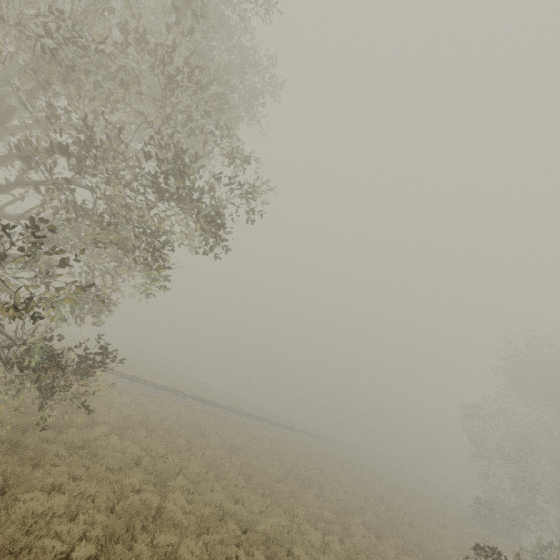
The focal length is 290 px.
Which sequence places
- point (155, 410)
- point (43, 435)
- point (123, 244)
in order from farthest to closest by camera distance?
point (155, 410), point (43, 435), point (123, 244)

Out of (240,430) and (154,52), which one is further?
(240,430)

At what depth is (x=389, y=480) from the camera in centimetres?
3367

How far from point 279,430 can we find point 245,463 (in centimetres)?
2000

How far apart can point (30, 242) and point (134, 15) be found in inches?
218

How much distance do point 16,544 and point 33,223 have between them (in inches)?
242

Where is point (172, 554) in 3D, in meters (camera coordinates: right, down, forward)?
(-2.78, 7.06, 7.43)

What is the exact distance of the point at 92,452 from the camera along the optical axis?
10.3m

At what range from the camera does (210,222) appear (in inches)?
315

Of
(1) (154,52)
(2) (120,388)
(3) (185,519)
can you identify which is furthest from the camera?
(2) (120,388)

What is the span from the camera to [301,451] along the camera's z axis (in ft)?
86.5

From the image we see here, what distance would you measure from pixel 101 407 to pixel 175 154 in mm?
14752

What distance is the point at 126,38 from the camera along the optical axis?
6.75 m

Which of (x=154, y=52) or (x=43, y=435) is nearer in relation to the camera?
(x=154, y=52)

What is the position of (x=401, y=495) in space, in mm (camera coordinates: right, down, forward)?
(10854, 19387, 26135)

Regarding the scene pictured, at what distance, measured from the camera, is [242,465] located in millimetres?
16157

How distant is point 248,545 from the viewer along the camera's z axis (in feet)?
30.5

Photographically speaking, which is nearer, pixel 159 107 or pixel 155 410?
pixel 159 107

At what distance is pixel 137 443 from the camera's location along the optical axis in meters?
13.2

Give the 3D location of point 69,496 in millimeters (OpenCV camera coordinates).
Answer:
(-5635, 5802, 7695)
